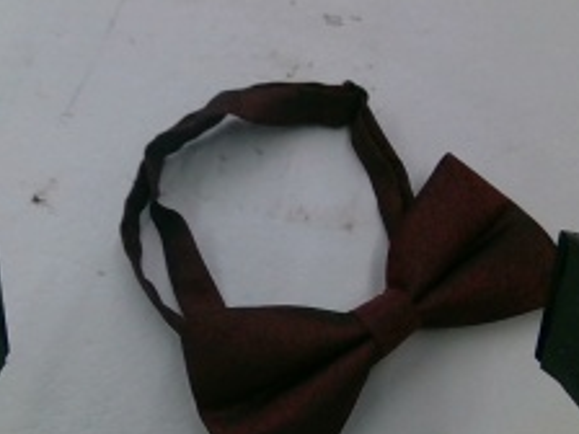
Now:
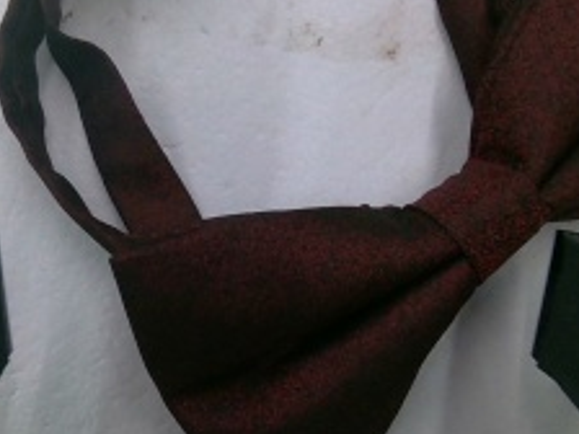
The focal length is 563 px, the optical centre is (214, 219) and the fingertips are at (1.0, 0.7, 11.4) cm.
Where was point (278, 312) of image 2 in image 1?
[266, 360]
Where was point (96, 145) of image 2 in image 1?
[171, 269]
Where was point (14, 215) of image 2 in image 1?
[117, 306]
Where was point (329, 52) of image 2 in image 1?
[312, 224]
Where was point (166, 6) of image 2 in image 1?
[219, 193]
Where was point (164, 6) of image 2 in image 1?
[217, 193]
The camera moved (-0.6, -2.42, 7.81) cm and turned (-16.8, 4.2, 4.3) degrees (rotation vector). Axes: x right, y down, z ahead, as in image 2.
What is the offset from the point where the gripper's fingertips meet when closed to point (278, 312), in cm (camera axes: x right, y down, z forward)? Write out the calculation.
In image 1: (266, 360)
Lens distortion: small
With the camera's turn undone = (266, 360) rotated by (16.8, -4.2, -4.3) degrees = (227, 189)
Parallax in y = 189 - 312 = -123 px
Pixels from centre = 189 - 219 = -30 px
Depth = (focal length · move down - pixels from centre · move ahead) / parallax = (563 · (-2.42) - (-30) · 7.81) / (-123) = (-1362.46 - (-234.3)) / (-123) = -1128.16 / (-123) = 9.2 cm
Right of the camera = (x - centre x) · depth / focal length = (278 - 214) · 9.2 / 563 = 1.0 cm
Down from the camera = (y - centre y) · depth / focal length = (312 - 219) · 9.2 / 563 = 1.5 cm
Offset = (right, down, depth) - fingertips = (1.0, 1.5, 9.2) - (1.0, 0.7, 11.4) = (0.0, 0.8, -2.2) cm
Between the fingers? yes
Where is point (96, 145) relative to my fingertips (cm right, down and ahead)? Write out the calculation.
In image 1: (171, 269)
Lens distortion: small
With the camera's turn undone = (171, 269) rotated by (16.8, -4.2, -4.3) degrees = (126, 107)
Parallax in y = 107 - 145 = -38 px
Pixels from centre = 107 - 219 = -112 px
Depth = (focal length · move down - pixels from centre · move ahead) / parallax = (563 · (-2.42) - (-112) · 7.81) / (-38) = (-1362.46 - (-874.72)) / (-38) = -487.74 / (-38) = 12.8 cm
Right of the camera = (x - centre x) · depth / focal length = (96 - 214) · 12.8 / 563 = -2.7 cm
Down from the camera = (y - centre y) · depth / focal length = (145 - 219) · 12.8 / 563 = -1.7 cm
Offset = (right, down, depth) - fingertips = (-2.7, -1.7, 12.8) - (1.0, 0.7, 11.4) = (-3.7, -2.4, 1.4) cm
Between the fingers? no
